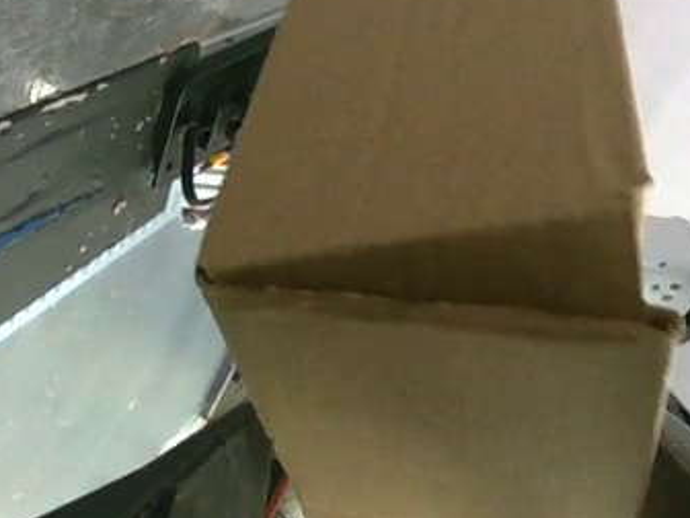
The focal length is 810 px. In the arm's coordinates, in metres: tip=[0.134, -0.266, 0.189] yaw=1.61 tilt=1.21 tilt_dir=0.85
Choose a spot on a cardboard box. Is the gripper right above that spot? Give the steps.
Cardboard box: at (419, 276)
Where the gripper would land: left of the picture
Gap right in the picture: about 0.019 m
Gap up in the picture: about 0.065 m
Picture right, in the arm's axes = (cos(yaw), sin(yaw)) = (cos(1.61), sin(1.61)) = (-0.039, 0.999)
Picture up, in the arm's axes = (-sin(yaw), cos(yaw)) = (-0.999, -0.039)
Move = gap right * picture right + gap up * picture up = 0.019 * (-0.039, 0.999) + 0.065 * (-0.999, -0.039) = (-0.066, 0.016) m
Target = tip + move = (0.134, -0.266) + (-0.066, 0.016) = (0.068, -0.250) m
Length of the move = sqrt((-0.066)^2 + 0.016^2) = 0.068 m
Lined up (within 0.02 m)? 0.068 >= 0.02, so no
